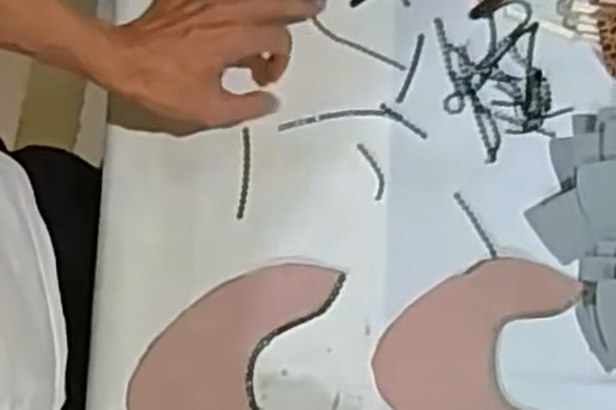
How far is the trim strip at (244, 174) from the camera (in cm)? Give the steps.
Edge pixels: (248, 128), (241, 219)
Physical size ≈ 7.1 cm
Size in the image = √((248 - 241)² + (219 - 128)²) = 91 px
Focal length ≈ 850 px
Depth = focal length × physical size / size in the image = 850 × 7.1 / 91 = 66.3 cm
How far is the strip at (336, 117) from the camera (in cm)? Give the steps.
Edge pixels: (278, 126), (382, 111)
Physical size ≈ 8.3 cm
Size in the image = √((382 - 278)² + (126 - 111)²) = 105 px
Depth = focal length × physical size / size in the image = 850 × 8.3 / 105 = 67.2 cm
